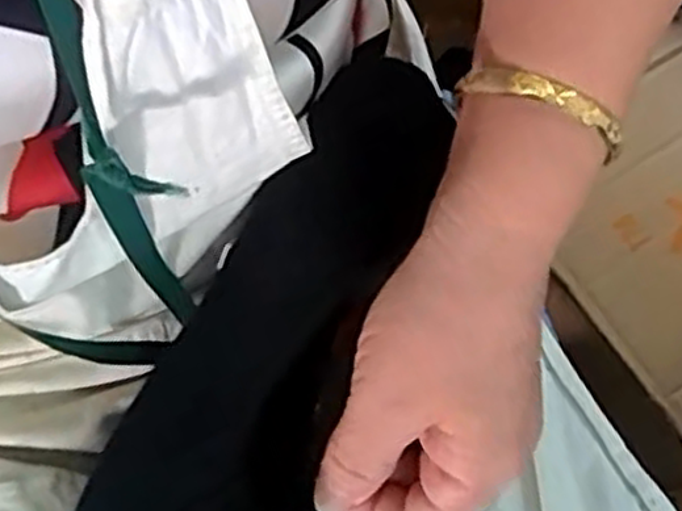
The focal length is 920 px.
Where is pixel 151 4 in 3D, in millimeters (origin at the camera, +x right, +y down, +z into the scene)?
(-40, -53, 202)

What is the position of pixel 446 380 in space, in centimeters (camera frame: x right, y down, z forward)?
(3.3, 3.8, 27.7)

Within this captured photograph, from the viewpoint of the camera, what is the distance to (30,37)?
224 mm

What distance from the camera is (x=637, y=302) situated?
552mm

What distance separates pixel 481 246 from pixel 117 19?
0.129 metres

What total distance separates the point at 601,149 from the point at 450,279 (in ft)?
0.216

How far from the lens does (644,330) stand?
1.797ft

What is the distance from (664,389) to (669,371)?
0.012m

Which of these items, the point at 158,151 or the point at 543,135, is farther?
the point at 543,135

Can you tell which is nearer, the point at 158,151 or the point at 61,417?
the point at 158,151

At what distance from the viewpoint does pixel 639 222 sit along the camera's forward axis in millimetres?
563

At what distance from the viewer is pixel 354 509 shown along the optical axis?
320 millimetres

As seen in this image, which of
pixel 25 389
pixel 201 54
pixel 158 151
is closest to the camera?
pixel 201 54

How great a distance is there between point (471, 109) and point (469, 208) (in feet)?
0.148

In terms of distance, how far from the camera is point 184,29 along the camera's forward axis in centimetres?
21.3

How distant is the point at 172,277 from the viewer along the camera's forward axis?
1.123 feet

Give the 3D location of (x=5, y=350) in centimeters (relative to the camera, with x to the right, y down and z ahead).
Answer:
(-12.2, 3.5, 34.5)

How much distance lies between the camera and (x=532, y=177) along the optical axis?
27.8 cm

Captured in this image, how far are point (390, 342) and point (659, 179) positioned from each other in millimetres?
352

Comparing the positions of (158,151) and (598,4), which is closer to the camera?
(158,151)

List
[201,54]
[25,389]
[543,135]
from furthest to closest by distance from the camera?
[25,389]
[543,135]
[201,54]

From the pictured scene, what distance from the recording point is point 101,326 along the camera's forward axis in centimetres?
34.4

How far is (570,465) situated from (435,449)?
0.101 metres
